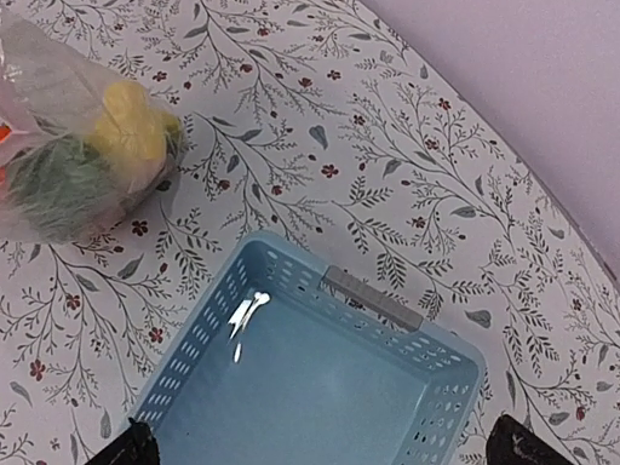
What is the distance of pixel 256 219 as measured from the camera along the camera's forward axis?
0.39m

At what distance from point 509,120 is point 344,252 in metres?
0.29

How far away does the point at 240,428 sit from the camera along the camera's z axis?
0.32 m

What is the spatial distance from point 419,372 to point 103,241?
0.32 metres

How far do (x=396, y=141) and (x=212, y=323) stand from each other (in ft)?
0.94

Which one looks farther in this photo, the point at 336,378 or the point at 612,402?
the point at 612,402

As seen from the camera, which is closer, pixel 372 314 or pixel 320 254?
pixel 372 314

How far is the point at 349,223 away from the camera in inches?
16.02

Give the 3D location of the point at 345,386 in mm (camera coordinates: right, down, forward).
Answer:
(31, 134, 340)

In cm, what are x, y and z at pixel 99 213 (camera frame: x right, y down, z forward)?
(-16.8, -1.5, 30.2)

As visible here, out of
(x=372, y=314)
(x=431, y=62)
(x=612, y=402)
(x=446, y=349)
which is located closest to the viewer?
(x=446, y=349)

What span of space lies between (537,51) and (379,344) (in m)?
0.37

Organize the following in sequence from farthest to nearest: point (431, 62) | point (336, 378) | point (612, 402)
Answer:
point (431, 62)
point (612, 402)
point (336, 378)

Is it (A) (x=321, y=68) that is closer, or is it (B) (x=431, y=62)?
(A) (x=321, y=68)

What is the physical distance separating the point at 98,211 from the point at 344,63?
1.152 ft

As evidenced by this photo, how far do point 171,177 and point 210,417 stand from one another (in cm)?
23.3

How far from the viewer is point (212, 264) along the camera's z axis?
37.0cm

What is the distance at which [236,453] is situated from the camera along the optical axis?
306 millimetres

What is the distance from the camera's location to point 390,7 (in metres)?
0.53

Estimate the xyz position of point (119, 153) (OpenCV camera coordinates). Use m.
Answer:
(-0.138, -0.058, 0.275)

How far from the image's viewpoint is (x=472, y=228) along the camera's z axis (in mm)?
427

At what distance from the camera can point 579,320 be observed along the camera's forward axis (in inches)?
15.86

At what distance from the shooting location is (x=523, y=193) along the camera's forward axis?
1.505ft
